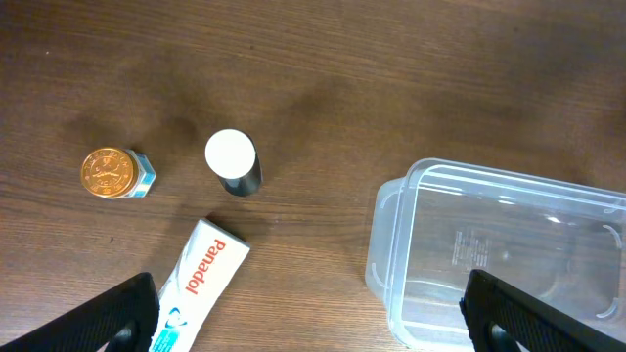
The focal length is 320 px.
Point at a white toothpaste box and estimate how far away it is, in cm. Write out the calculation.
Position in the image: (216, 250)
Opposite edges: (168, 279), (212, 305)
Size in the image = sqrt((212 - 168)^2 + (305 - 279)^2) = 51 px
Actual size ≈ 4.2 cm
Distance = focal length * actual size / size in the image = 320 * 4.2 / 51 = 26.4 cm
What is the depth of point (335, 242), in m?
0.31
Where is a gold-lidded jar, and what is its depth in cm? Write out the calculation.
Position in the image: (110, 170)
Opposite edges: (110, 148), (110, 198)
Size in the image = 198 - 148 = 50 px
Actual size ≈ 3.8 cm
Distance = focal length * actual size / size in the image = 320 * 3.8 / 50 = 24.3 cm
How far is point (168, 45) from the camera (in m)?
0.30
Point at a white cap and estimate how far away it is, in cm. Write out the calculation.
Position in the image: (229, 151)
Opposite edges: (205, 154), (255, 154)
Size in the image = 255 - 205 = 50 px
Actual size ≈ 3.0 cm
Distance = focal length * actual size / size in the image = 320 * 3.0 / 50 = 19.2 cm
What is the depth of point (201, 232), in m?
0.27
